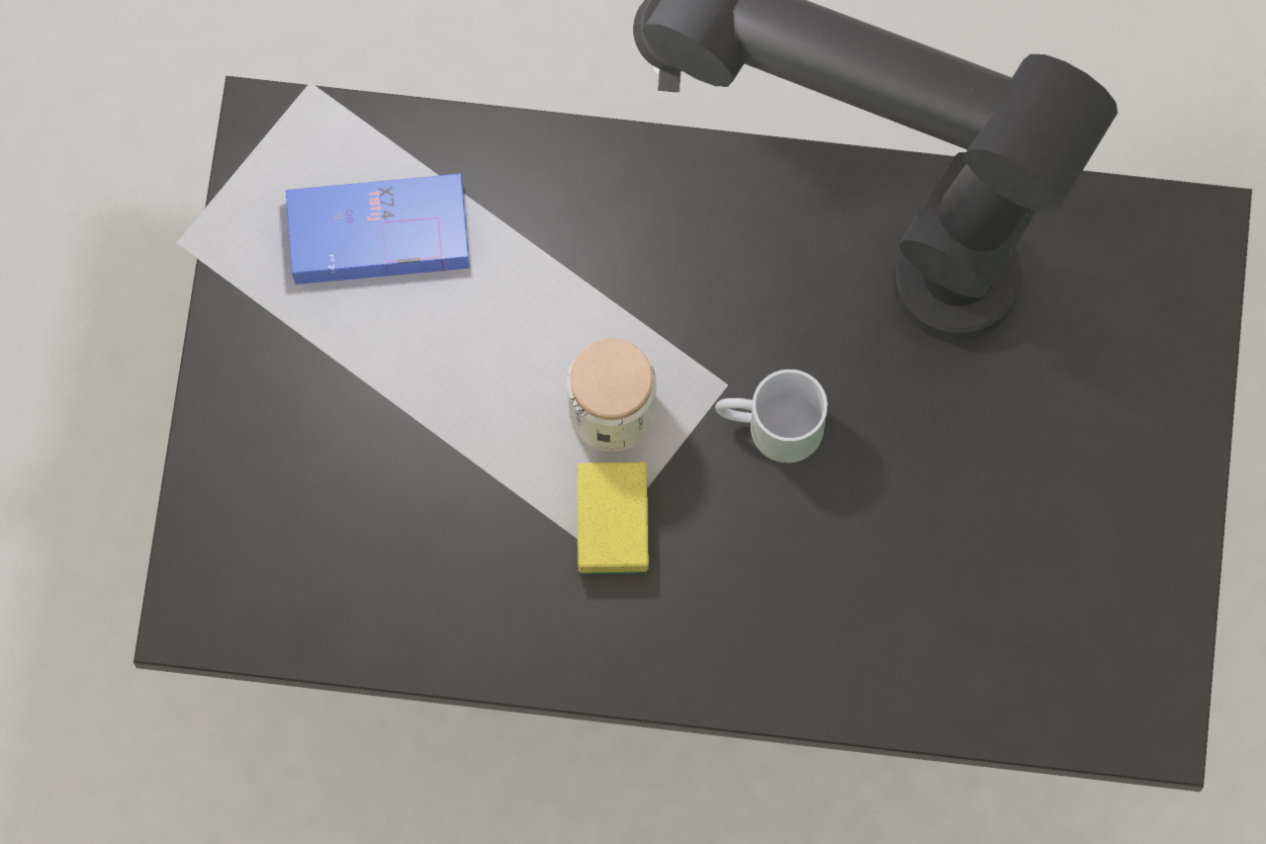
Need depth of the mug at column 782, row 415 from the camera. Answer in meters.
3.98 metres
How far off is the jar at column 611, row 394 from the sponge at column 612, row 518 (meters)?
0.14 metres
How far away does the box at column 377, row 228 sit from the point where this was shot (meters)?
4.00 metres
From this vantage point, how far off is the sponge at column 612, row 518 (meters)?
3.92 metres
